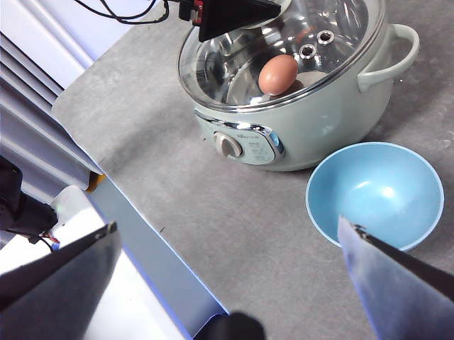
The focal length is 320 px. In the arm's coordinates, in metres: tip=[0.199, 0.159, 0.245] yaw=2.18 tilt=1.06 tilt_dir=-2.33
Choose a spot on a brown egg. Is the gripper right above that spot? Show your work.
Brown egg: at (279, 74)
Where the gripper would land: (313, 336)
Gap right in the image ≈ 0.012 m, ignoring height (the point only appears left of the landing spot because of the viewpoint)
Gap up in the image ≈ 0.278 m
Image right, in the arm's axes = (cos(yaw), sin(yaw)) = (cos(2.18), sin(2.18)) = (-0.572, 0.820)
Image up, in the arm's axes = (-sin(yaw), cos(yaw)) = (-0.820, -0.572)
Move = gap right × image right + gap up × image up = 0.012 × (-0.572, 0.820) + 0.278 × (-0.820, -0.572) = (-0.235, -0.149) m
Target = tip + move = (0.199, 0.159) + (-0.235, -0.149) = (-0.036, 0.010) m
Distance to move = √((-0.235)² + (-0.149)²) = 0.278 m
Lined up (within 0.02 m)? 0.278 ≥ 0.02, so no
